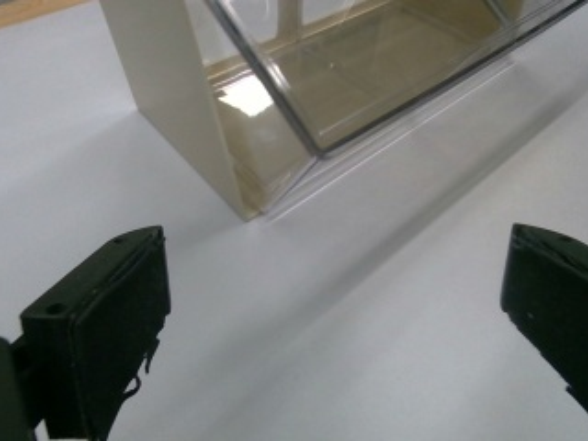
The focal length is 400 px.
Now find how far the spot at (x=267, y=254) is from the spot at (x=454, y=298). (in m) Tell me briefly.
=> About 0.094 meters.
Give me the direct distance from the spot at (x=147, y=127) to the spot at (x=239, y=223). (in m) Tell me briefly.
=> Straight line: 0.102 meters.
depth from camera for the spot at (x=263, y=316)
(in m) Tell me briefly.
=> Somewhere near 0.185 meters.
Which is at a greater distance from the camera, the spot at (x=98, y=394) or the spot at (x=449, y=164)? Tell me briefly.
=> Probably the spot at (x=449, y=164).
